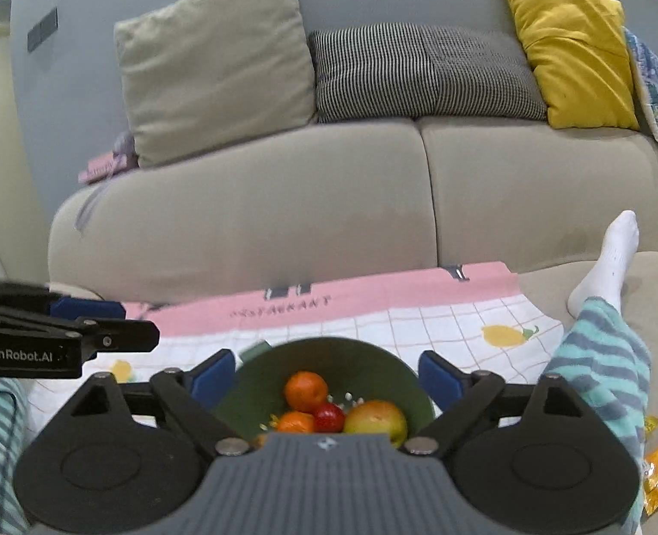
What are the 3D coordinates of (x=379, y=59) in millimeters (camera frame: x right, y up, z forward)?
(96, 395, 516)

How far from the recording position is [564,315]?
392mm

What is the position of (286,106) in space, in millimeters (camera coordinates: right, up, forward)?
(-81, 312, 566)

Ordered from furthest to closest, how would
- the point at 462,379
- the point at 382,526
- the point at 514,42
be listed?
the point at 514,42 > the point at 462,379 > the point at 382,526

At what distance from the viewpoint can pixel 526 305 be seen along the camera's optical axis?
419 mm

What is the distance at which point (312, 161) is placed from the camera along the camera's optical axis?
21.64 inches

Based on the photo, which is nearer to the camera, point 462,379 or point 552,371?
point 462,379

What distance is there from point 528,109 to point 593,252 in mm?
326

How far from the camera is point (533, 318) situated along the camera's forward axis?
38.8 cm

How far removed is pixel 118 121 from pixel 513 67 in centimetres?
93.1

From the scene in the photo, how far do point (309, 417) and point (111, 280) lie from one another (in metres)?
0.588

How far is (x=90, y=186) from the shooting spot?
2.135 feet

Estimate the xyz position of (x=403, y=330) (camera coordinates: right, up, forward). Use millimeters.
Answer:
(100, -84, 418)

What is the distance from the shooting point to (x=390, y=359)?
0.947ft

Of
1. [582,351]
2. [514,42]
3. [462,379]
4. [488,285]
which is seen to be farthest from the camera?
[514,42]

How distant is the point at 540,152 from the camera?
0.502 m

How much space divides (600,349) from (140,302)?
78.7 centimetres

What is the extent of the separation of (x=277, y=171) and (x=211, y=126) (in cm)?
17.6

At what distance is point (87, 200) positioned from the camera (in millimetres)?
606

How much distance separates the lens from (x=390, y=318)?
43.9 centimetres

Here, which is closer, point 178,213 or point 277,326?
point 277,326

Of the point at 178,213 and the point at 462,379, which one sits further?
the point at 178,213

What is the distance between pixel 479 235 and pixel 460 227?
40 millimetres
